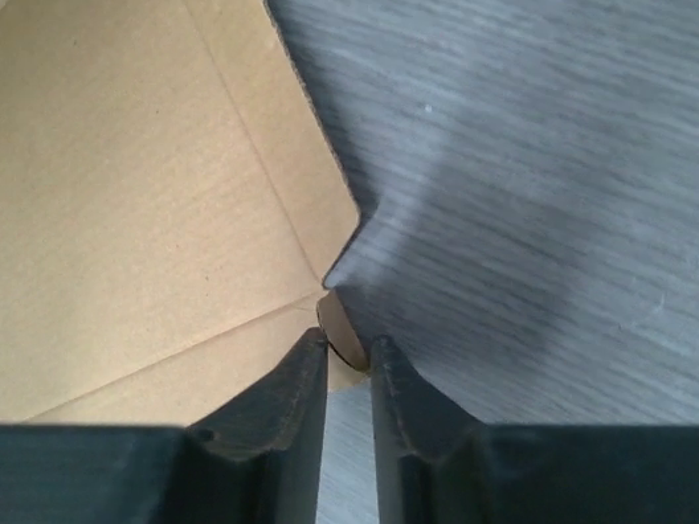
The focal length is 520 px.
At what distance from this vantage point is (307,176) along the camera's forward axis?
14.7 centimetres

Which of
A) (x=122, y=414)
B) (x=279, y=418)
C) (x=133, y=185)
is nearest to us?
(x=279, y=418)

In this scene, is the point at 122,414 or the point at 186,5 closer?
the point at 186,5

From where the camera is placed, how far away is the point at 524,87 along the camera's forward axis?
0.405ft

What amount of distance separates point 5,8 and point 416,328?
176 millimetres

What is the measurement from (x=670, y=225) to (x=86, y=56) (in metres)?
0.178

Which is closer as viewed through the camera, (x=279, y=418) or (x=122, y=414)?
(x=279, y=418)

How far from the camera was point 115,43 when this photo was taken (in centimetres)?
16.5

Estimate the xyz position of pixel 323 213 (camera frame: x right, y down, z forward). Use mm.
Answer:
(-7, -14, 148)

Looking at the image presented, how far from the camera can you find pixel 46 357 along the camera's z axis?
210 mm

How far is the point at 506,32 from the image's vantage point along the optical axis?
12.3 cm

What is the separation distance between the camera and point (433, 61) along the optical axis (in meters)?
0.130

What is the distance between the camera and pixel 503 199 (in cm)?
13.0

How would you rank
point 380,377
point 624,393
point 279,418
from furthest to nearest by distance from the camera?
1. point 624,393
2. point 380,377
3. point 279,418

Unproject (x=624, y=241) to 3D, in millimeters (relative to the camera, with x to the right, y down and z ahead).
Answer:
(65, -5, 122)

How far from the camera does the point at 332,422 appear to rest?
163 millimetres

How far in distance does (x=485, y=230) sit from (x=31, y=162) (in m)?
0.164

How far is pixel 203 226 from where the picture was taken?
16.6 cm

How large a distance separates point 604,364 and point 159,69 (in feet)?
0.501

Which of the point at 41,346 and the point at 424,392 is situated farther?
the point at 41,346

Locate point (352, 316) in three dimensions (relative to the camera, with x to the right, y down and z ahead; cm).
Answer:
(0.1, 1.6, 15.3)

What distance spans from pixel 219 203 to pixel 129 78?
0.163 feet

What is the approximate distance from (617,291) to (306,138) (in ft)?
0.295
